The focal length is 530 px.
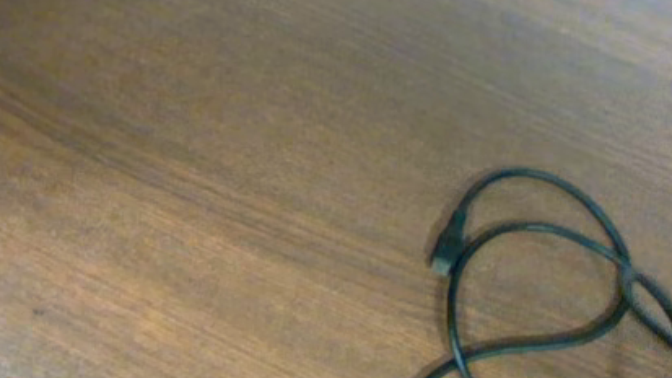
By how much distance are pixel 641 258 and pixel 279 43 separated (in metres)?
0.290

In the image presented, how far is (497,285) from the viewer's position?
334 millimetres

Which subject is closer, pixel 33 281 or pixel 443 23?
pixel 33 281

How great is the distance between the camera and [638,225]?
0.377 metres

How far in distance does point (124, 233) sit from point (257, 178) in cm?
8.9

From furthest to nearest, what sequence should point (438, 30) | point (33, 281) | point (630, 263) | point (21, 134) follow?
point (438, 30) > point (630, 263) > point (21, 134) > point (33, 281)

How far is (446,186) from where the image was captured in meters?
0.362

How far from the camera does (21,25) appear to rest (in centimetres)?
35.5

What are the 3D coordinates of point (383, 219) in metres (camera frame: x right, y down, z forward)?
(0.029, 0.020, 0.341)

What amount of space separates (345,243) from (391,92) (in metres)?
0.125

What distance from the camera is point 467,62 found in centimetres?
41.7

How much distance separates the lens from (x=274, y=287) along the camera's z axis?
30.6 cm

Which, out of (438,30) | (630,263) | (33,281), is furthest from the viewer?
(438,30)

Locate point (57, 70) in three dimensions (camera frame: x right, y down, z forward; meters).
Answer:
(-0.186, -0.079, 0.344)

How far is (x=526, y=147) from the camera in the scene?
390 millimetres

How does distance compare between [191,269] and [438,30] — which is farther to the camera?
[438,30]

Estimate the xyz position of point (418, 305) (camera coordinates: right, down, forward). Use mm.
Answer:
(49, 70, 318)

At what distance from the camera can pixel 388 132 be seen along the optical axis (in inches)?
14.69

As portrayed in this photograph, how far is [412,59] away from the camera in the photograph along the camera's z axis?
40.8 centimetres

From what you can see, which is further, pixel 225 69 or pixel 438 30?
pixel 438 30

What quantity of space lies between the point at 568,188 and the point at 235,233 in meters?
0.232

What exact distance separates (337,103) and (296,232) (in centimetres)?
10.3

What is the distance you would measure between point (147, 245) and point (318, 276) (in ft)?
0.337
